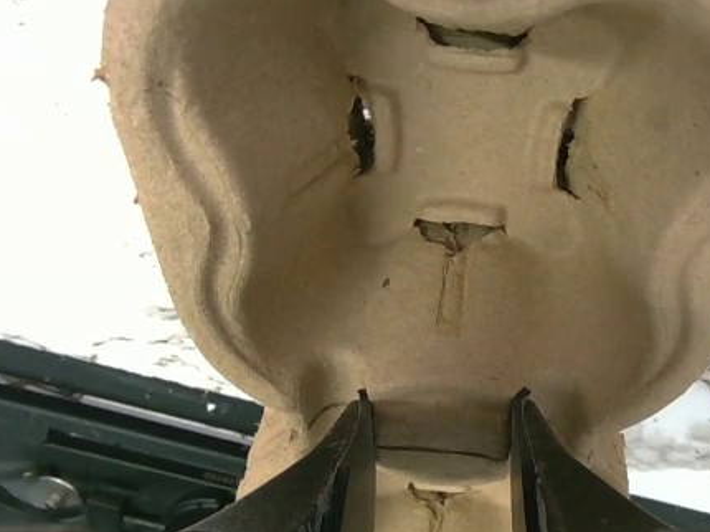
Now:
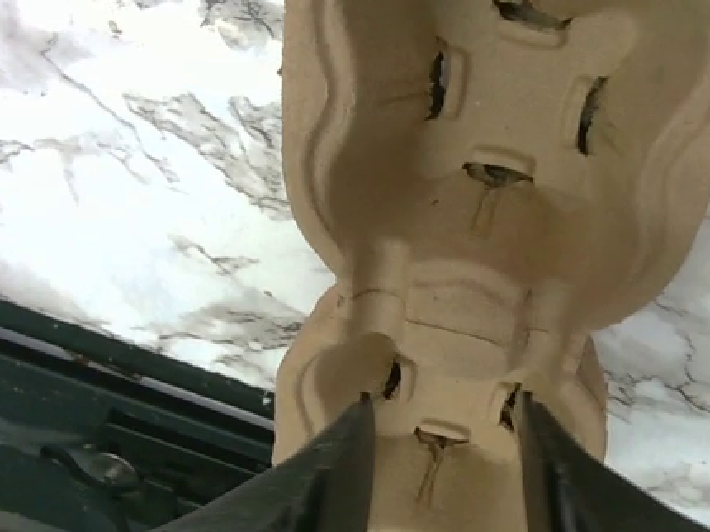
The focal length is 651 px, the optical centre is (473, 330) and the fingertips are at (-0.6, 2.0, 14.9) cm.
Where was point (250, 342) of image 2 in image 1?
[185, 340]
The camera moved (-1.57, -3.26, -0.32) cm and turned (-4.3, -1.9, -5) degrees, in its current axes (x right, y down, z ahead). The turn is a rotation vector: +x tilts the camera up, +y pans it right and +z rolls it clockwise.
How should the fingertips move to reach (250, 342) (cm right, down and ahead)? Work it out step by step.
Match in image 1: (185, 340)
Lens distortion: small
With the camera's turn undone = (185, 340) rotated by (4.3, 1.9, 5) degrees = (212, 267)
Parallax in y = 267 − 342 = -75 px
Pixels from centre = 267 − 330 = -63 px
Depth = (focal length × move down − pixels from centre × move ahead) ÷ parallax = (651 × (-3.26) − (-63) × (-0.32)) ÷ (-75) = (-2122.26 − 20.16) ÷ (-75) = -2142.42 ÷ (-75) = 28.6 cm
Right of the camera = (x − centre x) × depth ÷ focal length = (250 − 473) × 28.6 ÷ 651 = -9.8 cm
Down from the camera = (y − centre y) × depth ÷ focal length = (342 − 330) × 28.6 ÷ 651 = 0.5 cm
From the fingertips = (right, down, depth) − fingertips = (-9.8, 0.5, 28.6) − (-0.6, 2.0, 14.9) = (-9.2, -1.5, 13.7) cm
Would the fingertips close on that exact spot? no
